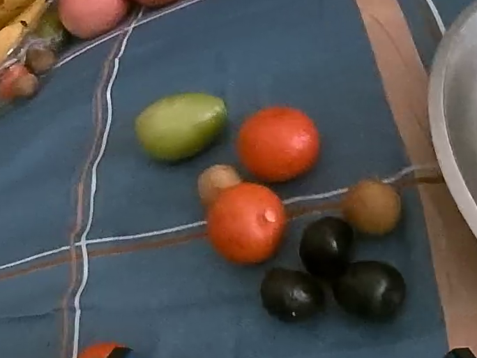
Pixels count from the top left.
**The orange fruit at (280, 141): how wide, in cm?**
4.0 centimeters or so.

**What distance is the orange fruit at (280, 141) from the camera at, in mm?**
Approximately 196 millimeters.

